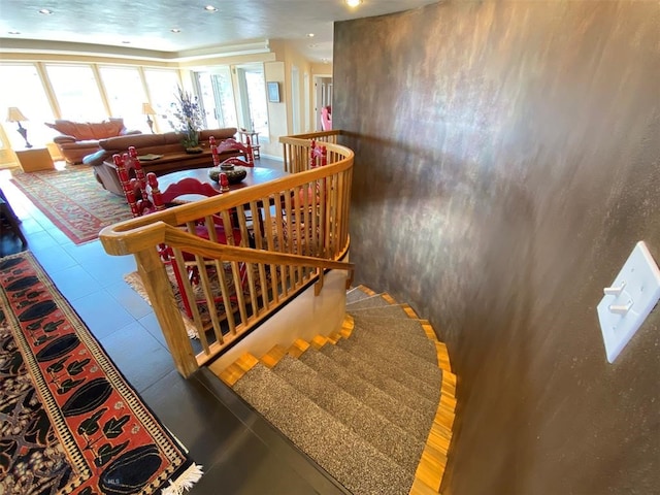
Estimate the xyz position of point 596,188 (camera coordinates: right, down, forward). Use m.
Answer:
(0.63, -0.14, 0.68)

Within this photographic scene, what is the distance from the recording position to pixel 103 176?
4688 mm

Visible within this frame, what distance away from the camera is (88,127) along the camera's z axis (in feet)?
23.9

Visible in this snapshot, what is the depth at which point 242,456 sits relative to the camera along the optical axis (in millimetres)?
1181

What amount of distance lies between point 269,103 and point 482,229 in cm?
622

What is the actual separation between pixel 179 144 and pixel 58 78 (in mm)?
5174

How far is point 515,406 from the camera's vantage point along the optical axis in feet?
2.64

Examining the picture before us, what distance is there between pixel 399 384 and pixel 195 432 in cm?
136

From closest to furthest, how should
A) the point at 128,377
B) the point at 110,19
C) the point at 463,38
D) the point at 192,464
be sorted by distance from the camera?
the point at 192,464
the point at 128,377
the point at 463,38
the point at 110,19

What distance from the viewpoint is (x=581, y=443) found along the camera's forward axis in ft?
1.53

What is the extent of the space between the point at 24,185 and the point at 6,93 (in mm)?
3505

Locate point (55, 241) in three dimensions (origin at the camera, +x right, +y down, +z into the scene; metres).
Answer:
(-3.00, -0.06, 3.18)

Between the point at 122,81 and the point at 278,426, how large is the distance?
10699 mm

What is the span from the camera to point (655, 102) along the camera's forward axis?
20.3 inches

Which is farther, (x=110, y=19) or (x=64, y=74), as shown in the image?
(x=64, y=74)

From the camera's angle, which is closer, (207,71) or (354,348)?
(354,348)

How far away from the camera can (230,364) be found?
1636mm

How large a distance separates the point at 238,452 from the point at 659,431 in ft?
4.29

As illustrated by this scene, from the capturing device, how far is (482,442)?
101 centimetres

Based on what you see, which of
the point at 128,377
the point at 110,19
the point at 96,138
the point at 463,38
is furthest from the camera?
the point at 96,138

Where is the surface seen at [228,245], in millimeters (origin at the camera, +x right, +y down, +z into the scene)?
(-489, -7, 1404)

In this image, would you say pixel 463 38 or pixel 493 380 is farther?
pixel 463 38

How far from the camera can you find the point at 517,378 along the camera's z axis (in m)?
0.86
